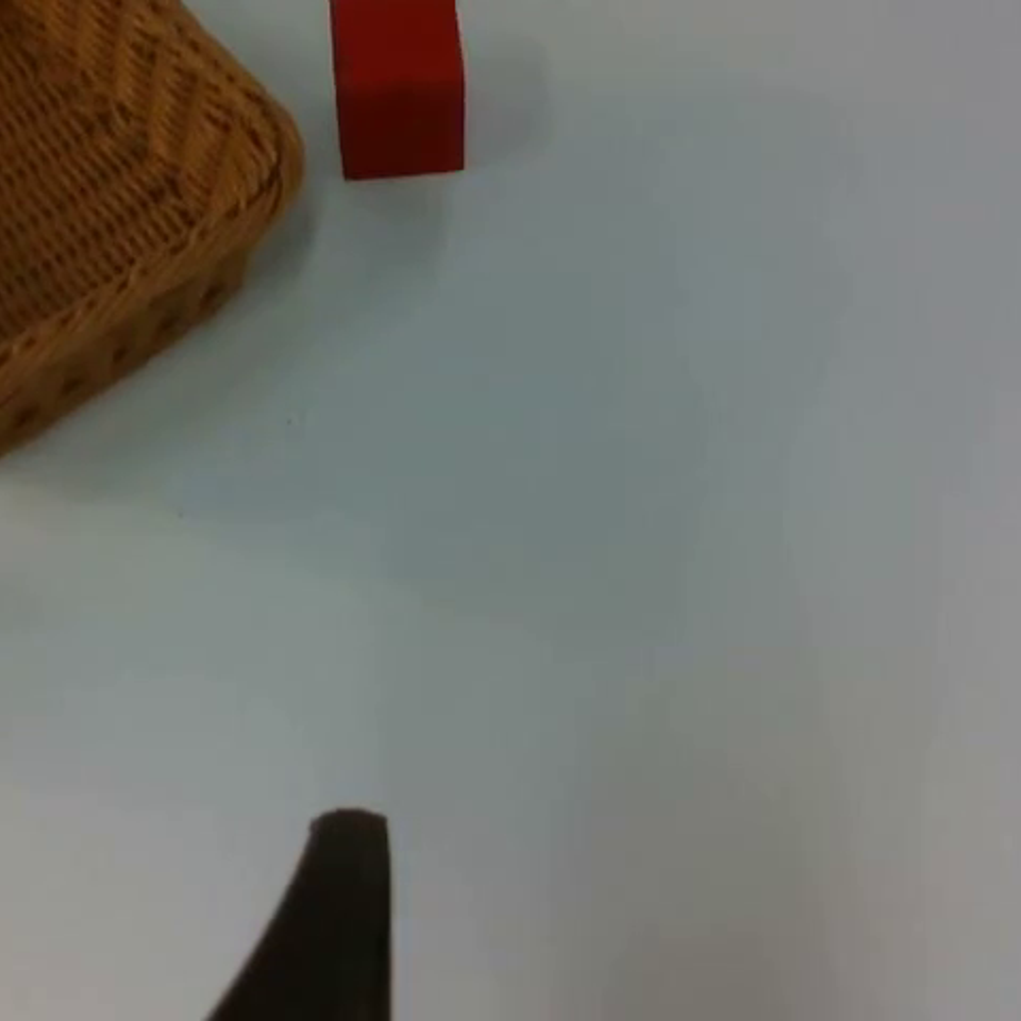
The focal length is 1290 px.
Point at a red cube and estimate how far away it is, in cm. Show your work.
Location: (398, 47)
Edges: (337, 90), (465, 84)
Span in the image = √((465 − 337)² + (90 − 84)²) = 128 px
Real span ≈ 4.7 cm
Depth = focal length × real span / span in the image = 1290 × 4.7 / 128 = 47.4 cm
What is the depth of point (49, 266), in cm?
49.9
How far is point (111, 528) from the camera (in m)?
0.456
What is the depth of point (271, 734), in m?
0.418
